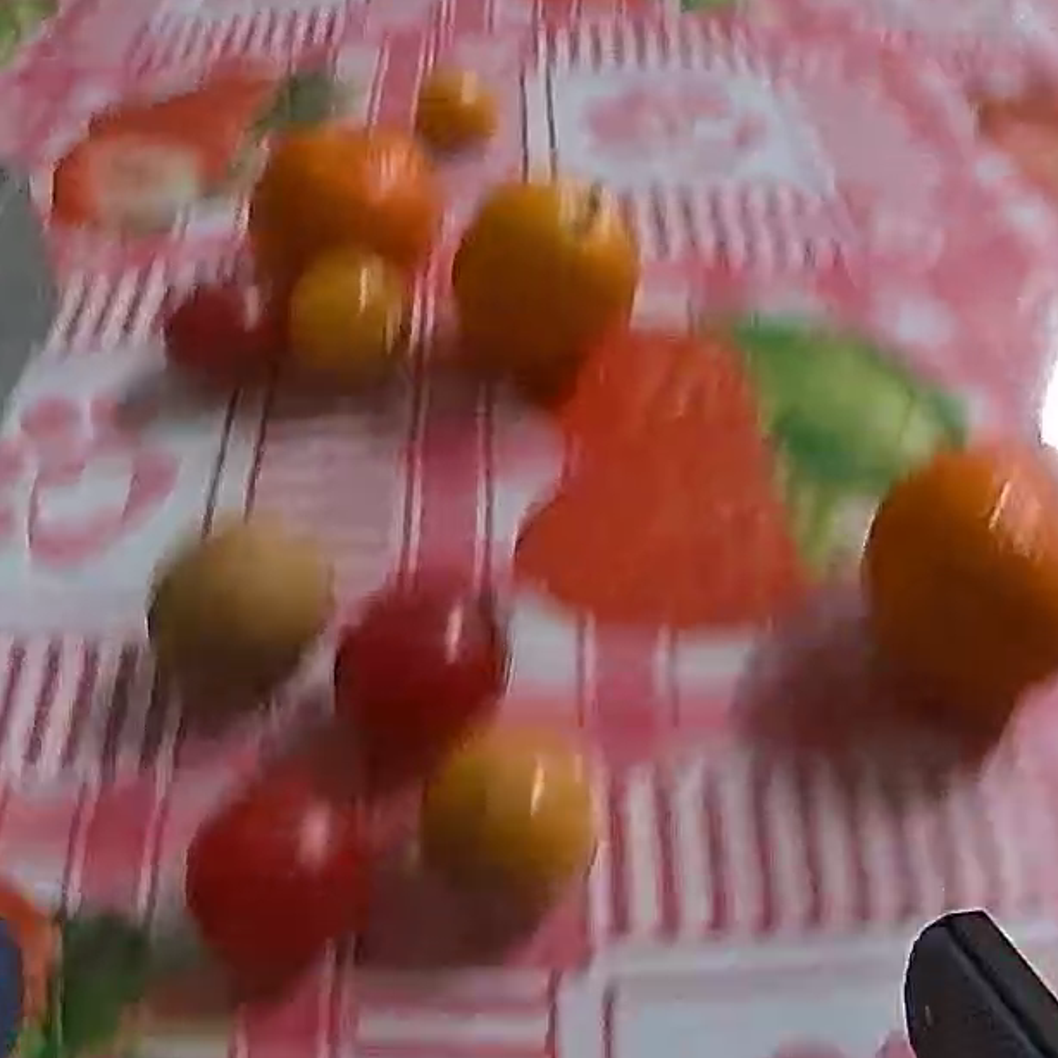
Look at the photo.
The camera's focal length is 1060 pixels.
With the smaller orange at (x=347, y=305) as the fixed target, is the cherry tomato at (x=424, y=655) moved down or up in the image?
Up
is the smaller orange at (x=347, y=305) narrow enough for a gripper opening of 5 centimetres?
Yes
